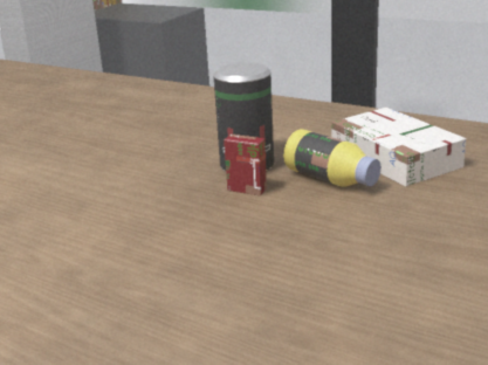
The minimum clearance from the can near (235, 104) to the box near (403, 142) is 8.2 centimeters.
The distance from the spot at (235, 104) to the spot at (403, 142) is 19.4 centimeters.
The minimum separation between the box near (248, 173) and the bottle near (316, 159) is 3.9 centimeters.
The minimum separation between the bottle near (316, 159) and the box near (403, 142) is 2.4 centimeters.
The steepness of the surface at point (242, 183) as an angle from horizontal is 90°.
